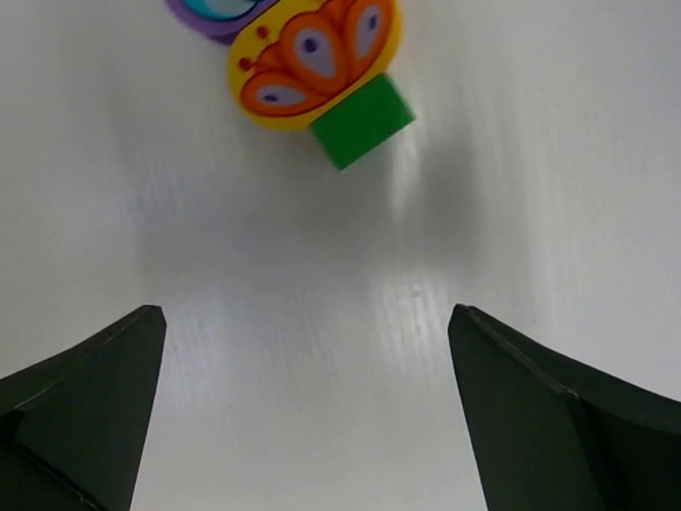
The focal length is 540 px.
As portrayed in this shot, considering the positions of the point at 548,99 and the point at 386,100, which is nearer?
the point at 386,100

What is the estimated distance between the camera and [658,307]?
0.746 ft

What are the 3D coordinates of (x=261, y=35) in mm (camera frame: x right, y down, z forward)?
(-26, -73, 176)

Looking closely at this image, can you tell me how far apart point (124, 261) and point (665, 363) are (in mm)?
233

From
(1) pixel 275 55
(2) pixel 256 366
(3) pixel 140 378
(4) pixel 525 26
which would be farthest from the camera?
(2) pixel 256 366

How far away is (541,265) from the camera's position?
0.22 metres

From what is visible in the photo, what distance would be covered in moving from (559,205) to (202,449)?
0.19 m

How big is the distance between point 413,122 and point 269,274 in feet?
0.28

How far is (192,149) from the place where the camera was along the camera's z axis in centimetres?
21.5

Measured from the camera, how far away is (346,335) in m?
0.23

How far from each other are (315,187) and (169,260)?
6.9cm

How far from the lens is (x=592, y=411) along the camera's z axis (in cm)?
8.1

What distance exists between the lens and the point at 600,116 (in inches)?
8.26

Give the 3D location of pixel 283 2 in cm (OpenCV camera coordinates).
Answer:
(-1.9, -8.3, 17.3)

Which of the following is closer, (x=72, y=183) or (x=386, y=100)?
(x=386, y=100)

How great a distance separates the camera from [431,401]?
0.24 metres

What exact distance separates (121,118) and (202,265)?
2.68 inches

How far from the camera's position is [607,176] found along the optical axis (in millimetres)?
215

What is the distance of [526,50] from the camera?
204 millimetres

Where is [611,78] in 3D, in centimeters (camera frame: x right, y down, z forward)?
(10.2, -6.7, 20.7)

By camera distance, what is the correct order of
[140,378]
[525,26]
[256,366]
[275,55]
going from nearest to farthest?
[140,378], [275,55], [525,26], [256,366]

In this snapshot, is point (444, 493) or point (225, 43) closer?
point (225, 43)

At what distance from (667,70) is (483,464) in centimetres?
16.8
